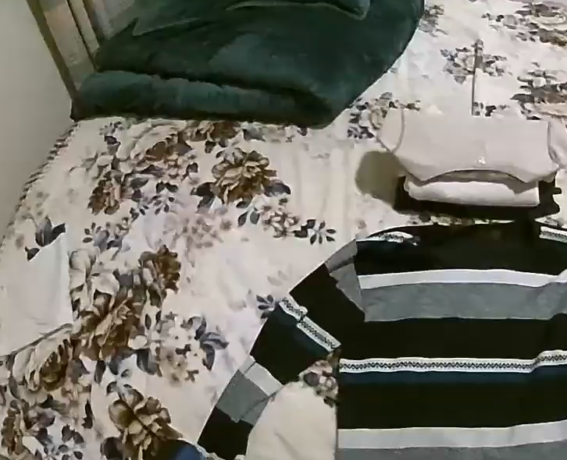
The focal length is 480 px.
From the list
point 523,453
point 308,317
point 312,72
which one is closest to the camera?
point 523,453

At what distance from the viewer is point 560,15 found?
1258 millimetres

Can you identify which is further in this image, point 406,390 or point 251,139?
point 251,139

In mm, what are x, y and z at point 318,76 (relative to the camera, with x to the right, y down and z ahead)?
(63, -335, 1010)

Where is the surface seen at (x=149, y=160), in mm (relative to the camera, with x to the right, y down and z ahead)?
(-315, -166, 1078)

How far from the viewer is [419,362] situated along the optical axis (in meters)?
0.637

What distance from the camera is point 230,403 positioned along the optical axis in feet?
2.154

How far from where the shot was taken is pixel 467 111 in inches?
38.87

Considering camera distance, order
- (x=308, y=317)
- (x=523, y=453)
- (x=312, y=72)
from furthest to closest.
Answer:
(x=312, y=72), (x=308, y=317), (x=523, y=453)

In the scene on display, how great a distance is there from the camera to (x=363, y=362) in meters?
0.659

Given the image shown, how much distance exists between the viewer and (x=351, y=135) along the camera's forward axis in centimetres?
98.8

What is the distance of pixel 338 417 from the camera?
0.621 meters

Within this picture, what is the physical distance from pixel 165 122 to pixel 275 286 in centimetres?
60.1

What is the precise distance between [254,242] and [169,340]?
22.8 centimetres

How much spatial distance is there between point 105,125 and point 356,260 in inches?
33.18

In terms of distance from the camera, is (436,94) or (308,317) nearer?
(308,317)

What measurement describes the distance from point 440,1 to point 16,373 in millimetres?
1534

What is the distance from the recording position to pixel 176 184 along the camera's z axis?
1002mm

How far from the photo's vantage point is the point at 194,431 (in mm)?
659

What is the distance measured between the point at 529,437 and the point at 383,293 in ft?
1.007

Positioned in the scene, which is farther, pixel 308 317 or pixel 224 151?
pixel 224 151

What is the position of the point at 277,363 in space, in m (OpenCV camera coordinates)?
(-0.012, 0.193, 0.680)

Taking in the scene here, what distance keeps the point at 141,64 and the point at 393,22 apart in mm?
668
